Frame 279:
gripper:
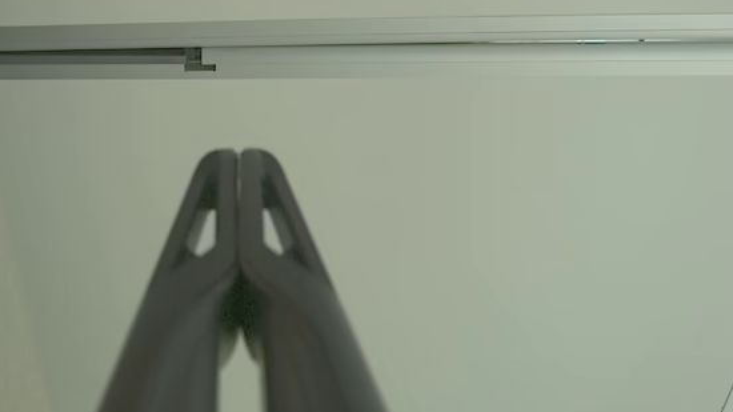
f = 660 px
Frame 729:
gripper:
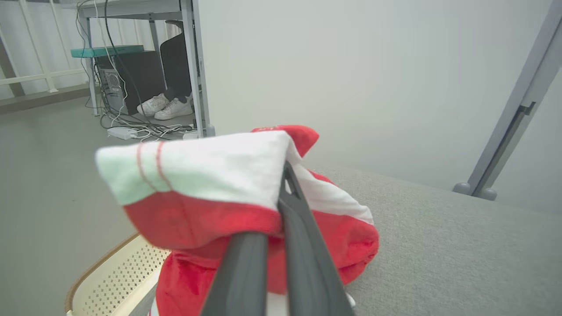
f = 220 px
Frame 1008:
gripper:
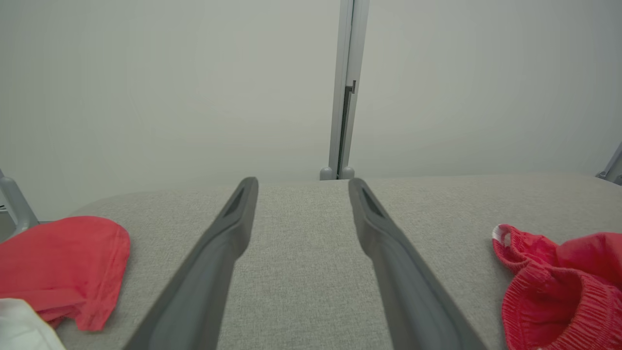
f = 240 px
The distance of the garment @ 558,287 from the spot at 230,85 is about 26.8 inches.
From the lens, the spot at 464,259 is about 10.4 inches away.
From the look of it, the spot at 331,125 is 27.5 inches from the camera.
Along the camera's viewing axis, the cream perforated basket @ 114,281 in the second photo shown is 17.6 inches out.
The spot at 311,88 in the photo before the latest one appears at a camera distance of 28.9 inches.
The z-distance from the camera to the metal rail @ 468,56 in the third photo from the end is 29.4 inches.
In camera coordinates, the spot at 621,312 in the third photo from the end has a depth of 39.4 inches.
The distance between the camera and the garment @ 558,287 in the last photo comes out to 7.2 inches.
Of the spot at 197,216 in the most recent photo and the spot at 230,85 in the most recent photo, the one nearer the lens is the spot at 197,216 in the most recent photo.
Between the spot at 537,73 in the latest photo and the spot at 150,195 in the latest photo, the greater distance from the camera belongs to the spot at 537,73 in the latest photo.
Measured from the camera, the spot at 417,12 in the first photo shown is 27.9 inches away.
